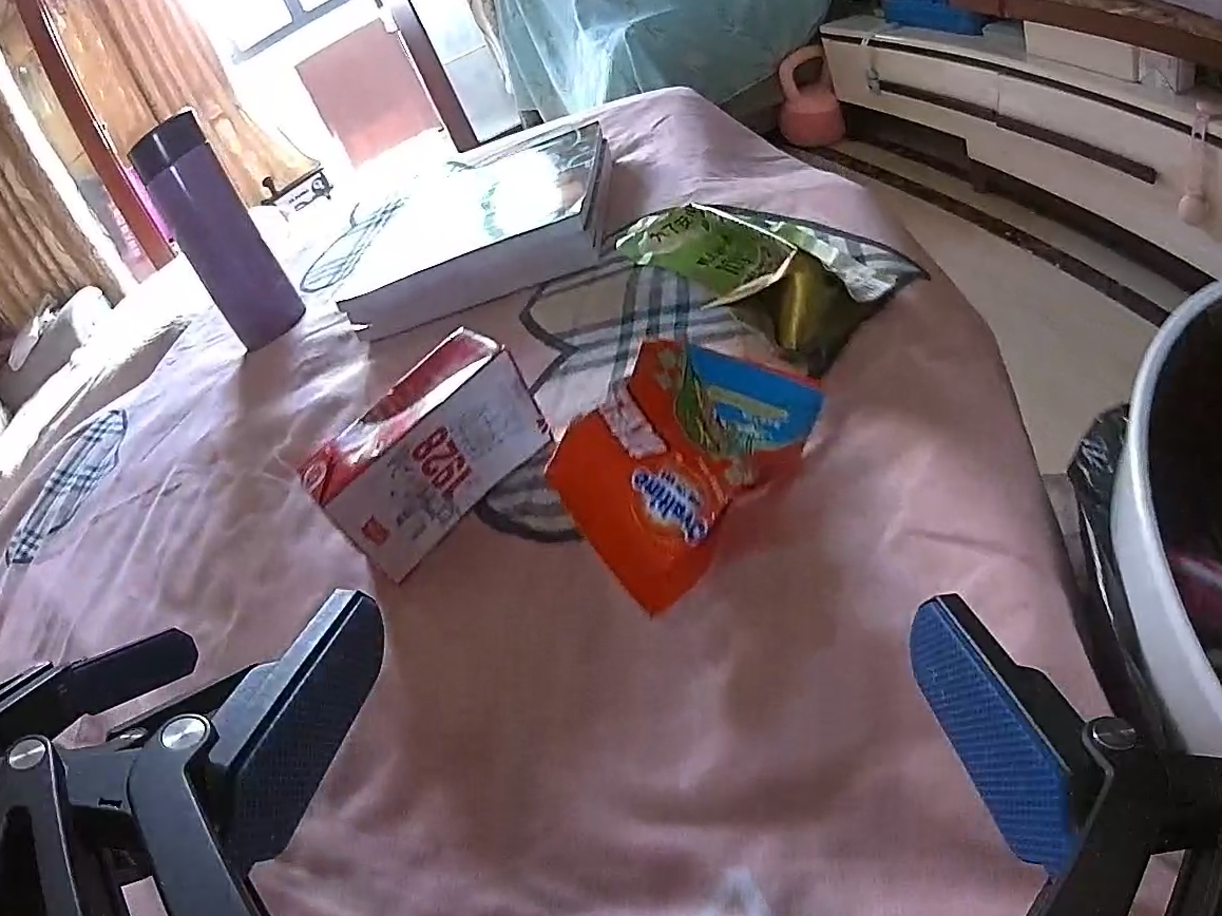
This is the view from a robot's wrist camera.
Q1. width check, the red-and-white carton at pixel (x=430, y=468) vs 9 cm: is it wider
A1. No.

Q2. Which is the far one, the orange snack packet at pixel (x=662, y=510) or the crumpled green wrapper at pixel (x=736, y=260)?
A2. The crumpled green wrapper.

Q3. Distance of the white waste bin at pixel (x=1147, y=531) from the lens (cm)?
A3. Approximately 11.1 cm.

